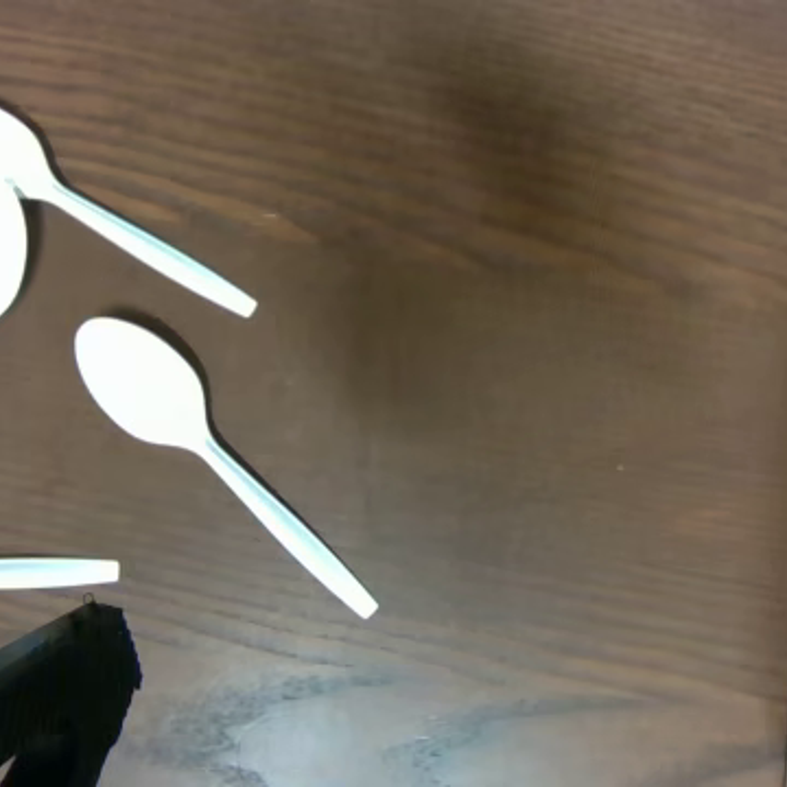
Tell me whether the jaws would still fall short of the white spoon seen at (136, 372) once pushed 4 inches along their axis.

yes

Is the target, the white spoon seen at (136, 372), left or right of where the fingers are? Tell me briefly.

Easy: left.

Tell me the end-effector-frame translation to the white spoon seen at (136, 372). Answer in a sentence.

It's 5.3 inches left, 2.0 inches down and 8.0 inches forward in the gripper's frame.

